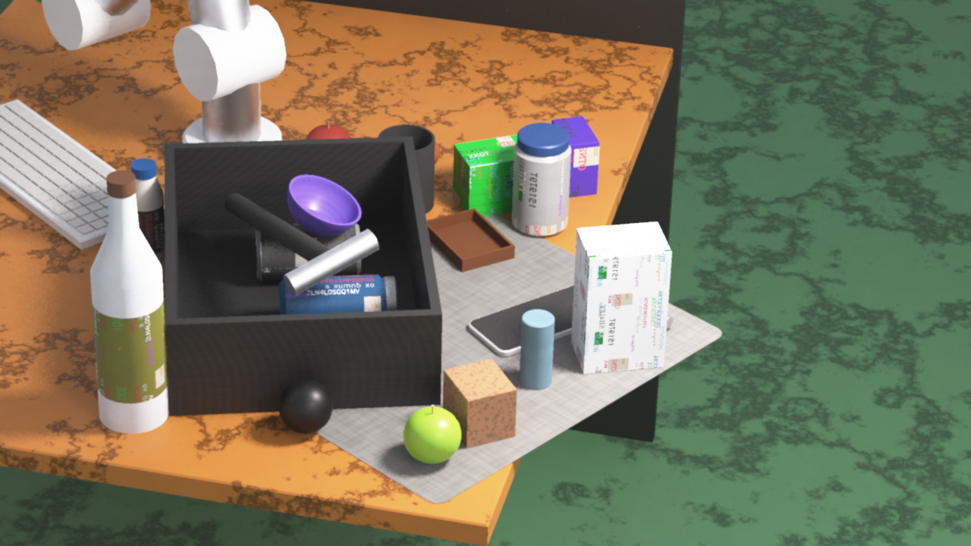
the bottle at (x=149, y=205) / the point at (x=214, y=116) distance = 0.24 m.
depth reading for the box at (x=480, y=402) = 2.86 m.
further back: the point at (x=214, y=116) or the point at (x=513, y=499) = The point at (x=513, y=499).
